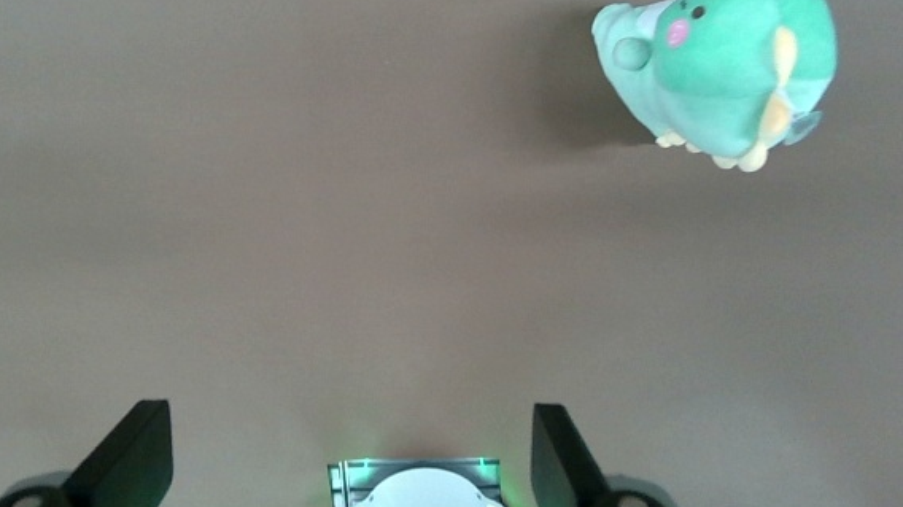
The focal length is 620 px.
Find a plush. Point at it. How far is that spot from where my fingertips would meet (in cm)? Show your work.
Where the fingertips would meet: at (357, 418), depth: about 16.4 cm
Plush: at (724, 65), depth: about 36.8 cm
Ahead = object depth - fingertip depth = 36.8 - 16.4 = 20.4 cm
Right of the fingertips: about 20.7 cm
Down from the fingertips: about -13.7 cm
Total distance = sqrt(ahead^2 + right^2 + down^2) = sqrt(20.4^2 + 20.7^2 + (-13.7)^2) = 32.1 cm
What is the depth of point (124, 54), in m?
0.543
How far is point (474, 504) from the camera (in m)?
0.682
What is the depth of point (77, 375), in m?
0.670
